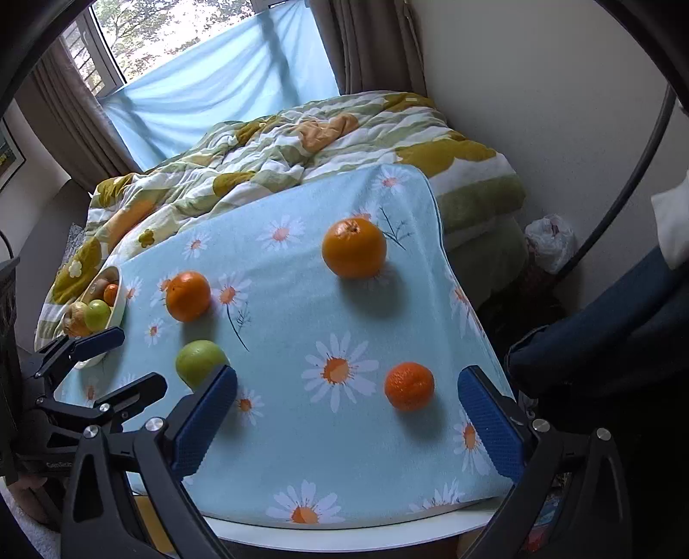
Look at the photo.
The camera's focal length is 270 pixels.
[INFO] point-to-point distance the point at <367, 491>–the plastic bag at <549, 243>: 65.9 centimeters
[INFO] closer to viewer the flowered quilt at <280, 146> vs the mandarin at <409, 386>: the mandarin
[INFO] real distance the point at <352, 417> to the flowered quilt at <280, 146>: 76.1 centimeters
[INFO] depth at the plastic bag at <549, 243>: 50.3 centimeters
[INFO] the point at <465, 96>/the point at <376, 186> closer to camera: the point at <376, 186>
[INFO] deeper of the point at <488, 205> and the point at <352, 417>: the point at <488, 205>
